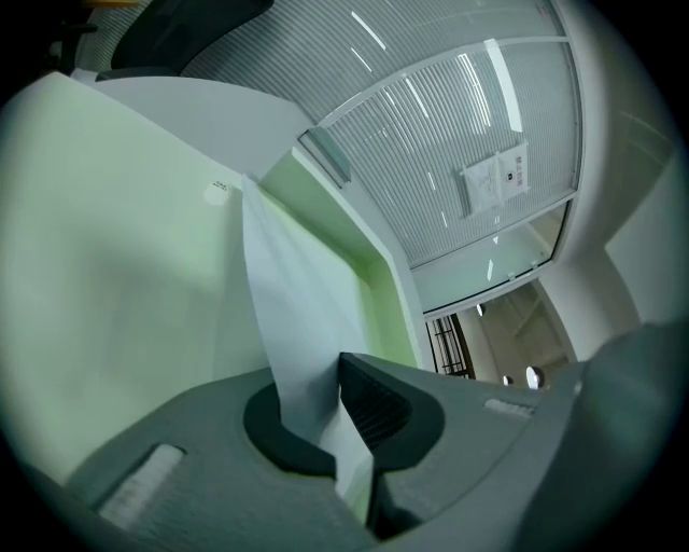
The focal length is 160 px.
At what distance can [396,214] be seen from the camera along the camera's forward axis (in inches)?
34.92

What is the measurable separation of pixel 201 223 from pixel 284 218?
89 millimetres

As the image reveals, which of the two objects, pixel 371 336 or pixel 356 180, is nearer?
pixel 371 336

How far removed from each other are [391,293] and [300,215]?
154 mm

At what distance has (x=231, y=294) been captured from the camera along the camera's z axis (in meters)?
0.097

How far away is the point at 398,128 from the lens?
55.9 centimetres

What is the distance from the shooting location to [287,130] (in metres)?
0.294

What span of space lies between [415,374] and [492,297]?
2.181 m

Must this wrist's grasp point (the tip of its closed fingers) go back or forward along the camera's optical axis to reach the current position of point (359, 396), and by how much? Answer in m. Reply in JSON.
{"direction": "back", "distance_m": 0.024}

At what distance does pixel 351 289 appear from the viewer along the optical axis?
0.733 ft

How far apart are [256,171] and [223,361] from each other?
20.0 cm

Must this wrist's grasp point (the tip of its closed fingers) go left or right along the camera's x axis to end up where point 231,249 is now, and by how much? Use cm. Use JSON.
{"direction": "left", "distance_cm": 9.2}

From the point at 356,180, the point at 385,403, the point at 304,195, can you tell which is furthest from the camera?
the point at 356,180

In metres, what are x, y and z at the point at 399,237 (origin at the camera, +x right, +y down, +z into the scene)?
(0.370, -0.240, 1.013)

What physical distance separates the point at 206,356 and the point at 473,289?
205.2 centimetres

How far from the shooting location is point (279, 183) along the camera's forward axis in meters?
0.143

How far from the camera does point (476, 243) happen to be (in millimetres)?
1002

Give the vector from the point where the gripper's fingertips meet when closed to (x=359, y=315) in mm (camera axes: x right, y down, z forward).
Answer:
(13, 1, 102)

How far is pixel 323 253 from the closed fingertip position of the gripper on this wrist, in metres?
0.126

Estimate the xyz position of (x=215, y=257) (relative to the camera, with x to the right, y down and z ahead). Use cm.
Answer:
(-8.8, -1.2, 9.6)

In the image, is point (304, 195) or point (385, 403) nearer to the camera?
point (385, 403)

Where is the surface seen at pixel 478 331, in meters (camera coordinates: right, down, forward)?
(4.097, 1.730, 3.931)

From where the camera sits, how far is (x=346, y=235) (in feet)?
0.661

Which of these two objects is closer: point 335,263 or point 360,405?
point 360,405

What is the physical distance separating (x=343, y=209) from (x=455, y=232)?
112.0cm

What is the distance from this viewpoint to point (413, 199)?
0.816 m

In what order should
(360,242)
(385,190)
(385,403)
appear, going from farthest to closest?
(385,190) → (360,242) → (385,403)
